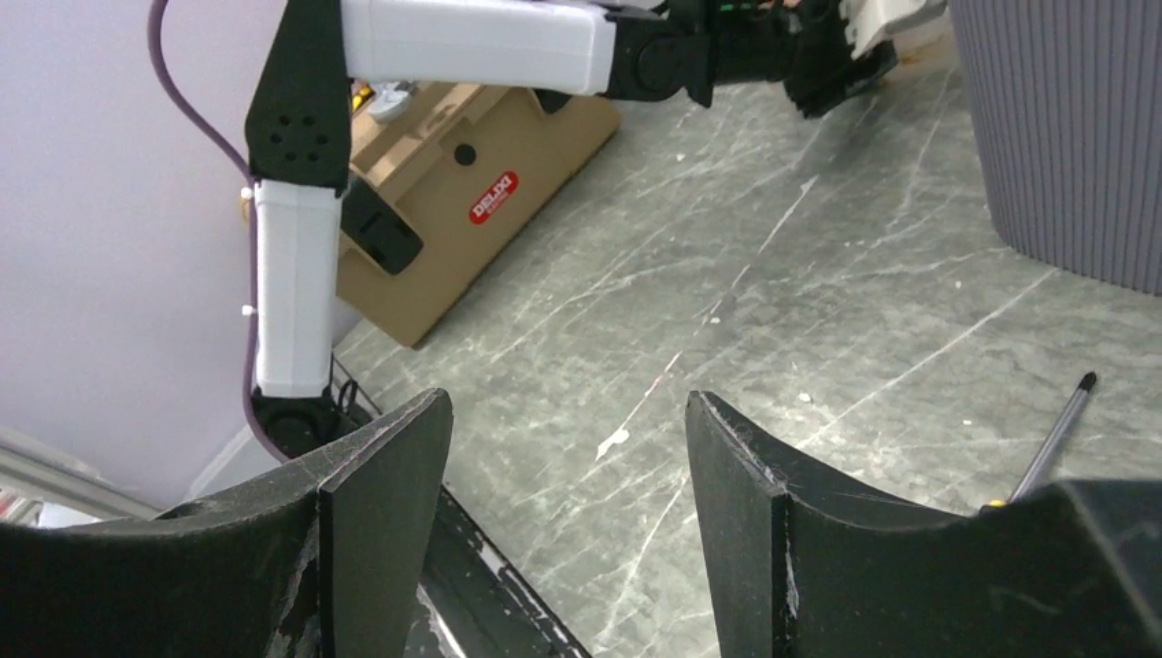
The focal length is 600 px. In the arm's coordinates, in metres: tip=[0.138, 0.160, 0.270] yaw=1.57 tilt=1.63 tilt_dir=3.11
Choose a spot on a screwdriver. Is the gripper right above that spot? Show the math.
Screwdriver: at (1051, 448)
Spot straight below the gripper: below the image
Offset right in the image ≈ 0.143 m
Offset up in the image ≈ 0.085 m
Image right, in the arm's axes = (cos(yaw), sin(yaw)) = (cos(1.57), sin(1.57)) = (0.001, 1.000)
Image up, in the arm's axes = (-sin(yaw), cos(yaw)) = (-1.000, 0.001)
Move = offset right × image right + offset up × image up = 0.143 × (0.001, 1.000) + 0.085 × (-1.000, 0.001) = (-0.085, 0.143) m
Target = tip + move = (0.138, 0.160) + (-0.085, 0.143) = (0.053, 0.303) m
Length of the move = √((-0.085)² + 0.143²) = 0.166 m
Lined up (within 0.02 m)? 0.166 ≥ 0.02, so no
